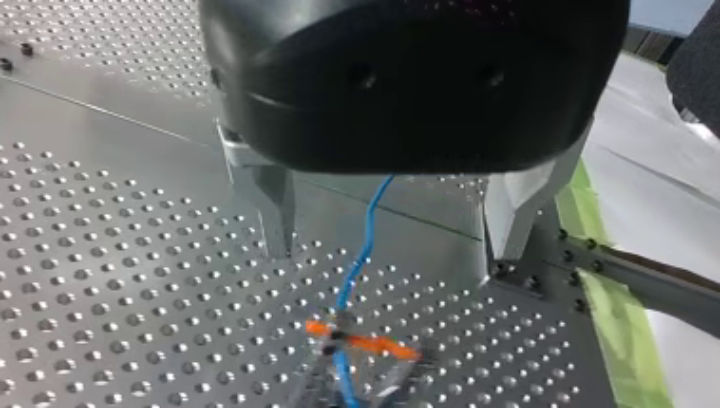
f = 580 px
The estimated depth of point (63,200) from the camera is 0.378m.
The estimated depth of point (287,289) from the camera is 0.389m.
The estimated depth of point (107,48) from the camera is 0.529m.
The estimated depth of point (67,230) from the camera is 0.361m.
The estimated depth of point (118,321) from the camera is 0.326m.
